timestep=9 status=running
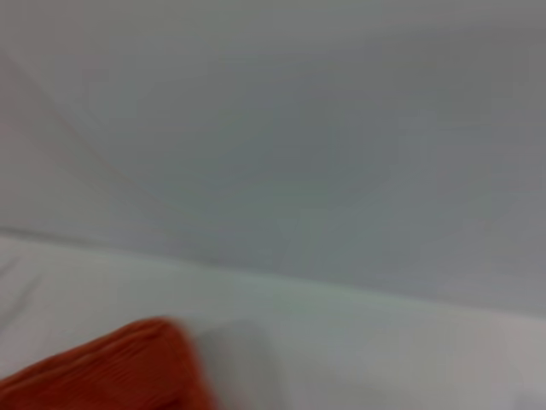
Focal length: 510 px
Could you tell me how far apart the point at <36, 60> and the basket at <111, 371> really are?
Roughly 26.5 centimetres.
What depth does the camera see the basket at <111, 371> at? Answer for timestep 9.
Looks like 42.4 centimetres.
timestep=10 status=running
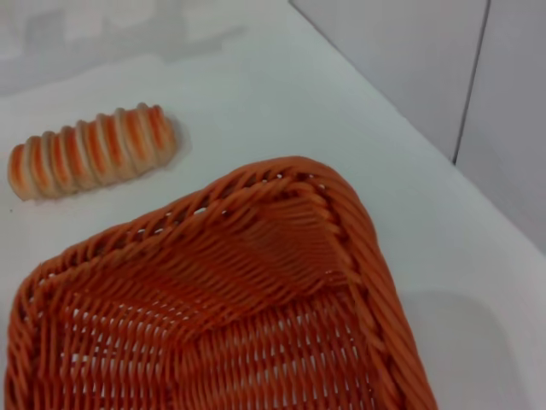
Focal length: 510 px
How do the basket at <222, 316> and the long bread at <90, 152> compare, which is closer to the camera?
It's the basket.
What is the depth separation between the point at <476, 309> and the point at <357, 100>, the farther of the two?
The point at <357, 100> sits 11.3 centimetres further back.
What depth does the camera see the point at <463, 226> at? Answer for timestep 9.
Around 40.0 centimetres.
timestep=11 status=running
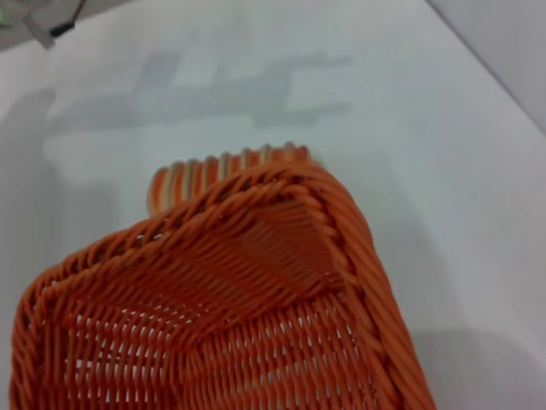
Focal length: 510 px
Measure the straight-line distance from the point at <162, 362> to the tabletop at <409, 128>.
Roughly 27.1 centimetres in a straight line.
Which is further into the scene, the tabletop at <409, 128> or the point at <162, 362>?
the tabletop at <409, 128>
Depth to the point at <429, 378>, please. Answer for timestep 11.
Estimated at 31.8 centimetres.
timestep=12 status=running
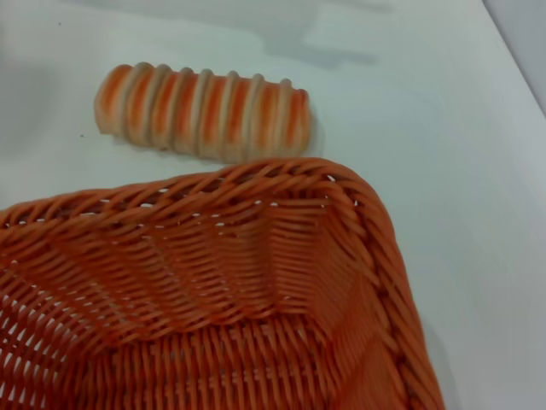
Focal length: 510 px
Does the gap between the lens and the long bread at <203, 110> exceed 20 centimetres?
Yep
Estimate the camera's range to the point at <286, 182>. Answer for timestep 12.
Depth: 20.9 centimetres.
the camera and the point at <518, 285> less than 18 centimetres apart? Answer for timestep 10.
Nope
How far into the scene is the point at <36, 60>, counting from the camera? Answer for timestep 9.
The depth is 43.5 centimetres.
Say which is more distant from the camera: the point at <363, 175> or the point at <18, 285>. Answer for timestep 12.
My answer is the point at <363, 175>.
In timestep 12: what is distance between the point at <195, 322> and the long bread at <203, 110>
About 12.5 centimetres.
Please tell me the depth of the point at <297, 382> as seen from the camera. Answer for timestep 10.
The point at <297, 382> sits about 31.3 centimetres away.
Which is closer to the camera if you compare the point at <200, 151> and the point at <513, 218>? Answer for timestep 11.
The point at <513, 218> is closer to the camera.
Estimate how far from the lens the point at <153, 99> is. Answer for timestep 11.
54.9 centimetres from the camera.
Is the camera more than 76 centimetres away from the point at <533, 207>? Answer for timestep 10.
Nope
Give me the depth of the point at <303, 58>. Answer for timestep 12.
That's 40.9 centimetres.
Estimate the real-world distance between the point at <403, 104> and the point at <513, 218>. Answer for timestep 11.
My estimate is 14.5 centimetres.
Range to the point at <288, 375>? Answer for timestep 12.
I'd estimate 26.0 centimetres.
